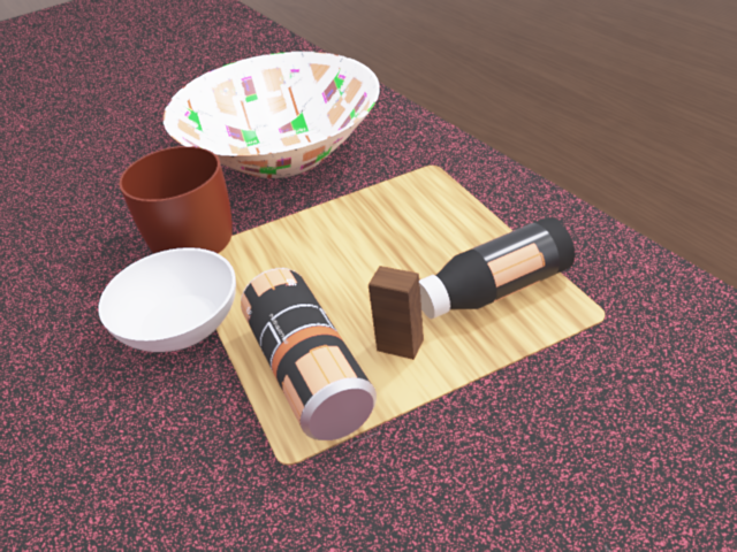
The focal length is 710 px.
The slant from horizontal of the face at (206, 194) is 90°.
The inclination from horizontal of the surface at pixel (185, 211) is 89°.
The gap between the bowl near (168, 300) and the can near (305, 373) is 0.008 m.
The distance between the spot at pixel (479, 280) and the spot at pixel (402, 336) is 0.072 m.
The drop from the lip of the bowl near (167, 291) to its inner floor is 0.032 m.
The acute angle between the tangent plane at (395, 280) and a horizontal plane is 0°.
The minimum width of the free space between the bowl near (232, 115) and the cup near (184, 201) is 0.010 m.
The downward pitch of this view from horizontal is 41°.
